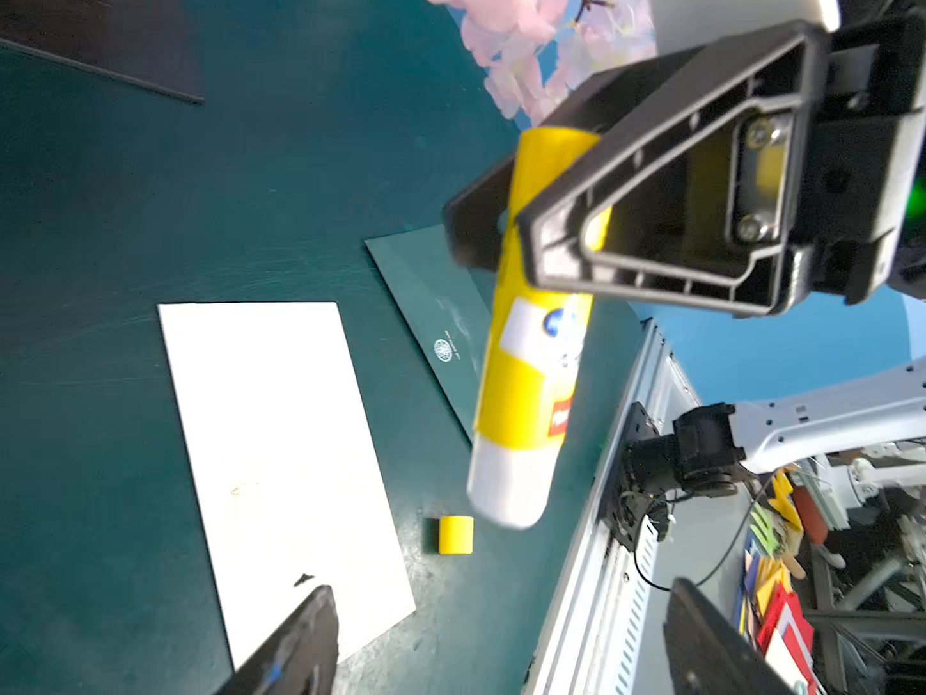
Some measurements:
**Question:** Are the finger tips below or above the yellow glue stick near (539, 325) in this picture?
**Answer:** below

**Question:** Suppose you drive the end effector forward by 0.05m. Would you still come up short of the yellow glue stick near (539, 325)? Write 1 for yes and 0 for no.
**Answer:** 0

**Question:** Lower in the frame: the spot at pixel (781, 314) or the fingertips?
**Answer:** the fingertips

